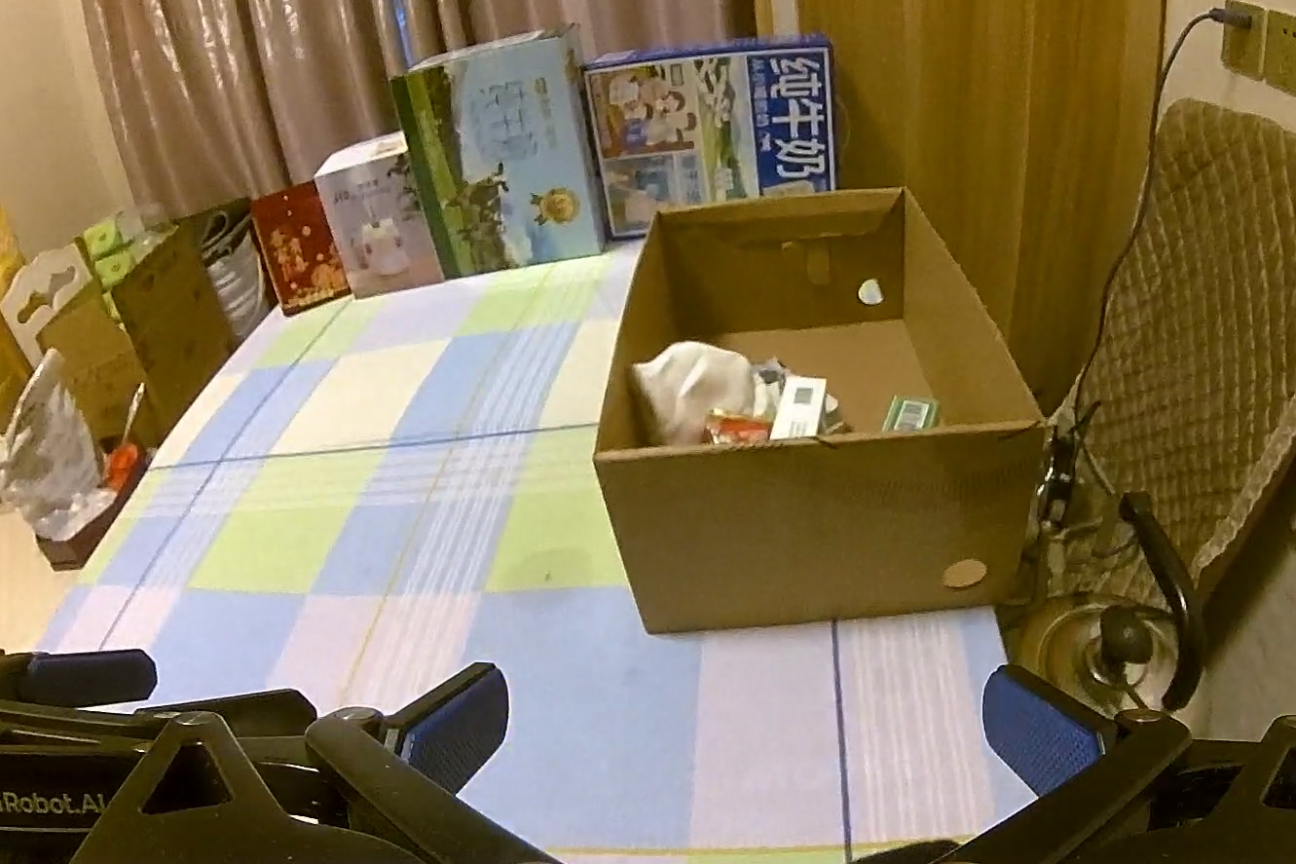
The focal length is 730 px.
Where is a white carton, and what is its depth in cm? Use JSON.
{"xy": [802, 407], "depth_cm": 44.4}
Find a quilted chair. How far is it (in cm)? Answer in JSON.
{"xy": [1255, 329], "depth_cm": 61.4}
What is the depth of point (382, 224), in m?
0.764
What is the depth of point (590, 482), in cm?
52.6
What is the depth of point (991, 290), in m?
1.003
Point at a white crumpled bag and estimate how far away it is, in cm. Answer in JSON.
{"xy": [690, 393], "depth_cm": 43.4}
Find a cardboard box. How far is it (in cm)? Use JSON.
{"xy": [827, 524], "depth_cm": 35.8}
